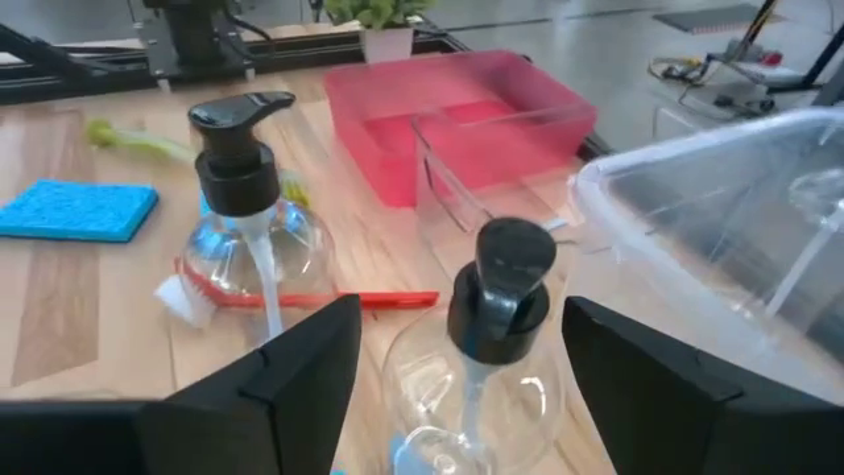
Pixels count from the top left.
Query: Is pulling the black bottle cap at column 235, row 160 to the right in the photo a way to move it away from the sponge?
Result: yes
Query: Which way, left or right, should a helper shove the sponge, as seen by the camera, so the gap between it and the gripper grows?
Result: left
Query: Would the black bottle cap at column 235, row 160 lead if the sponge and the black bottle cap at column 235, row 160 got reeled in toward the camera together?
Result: yes
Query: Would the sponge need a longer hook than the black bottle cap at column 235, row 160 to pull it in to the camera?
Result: yes
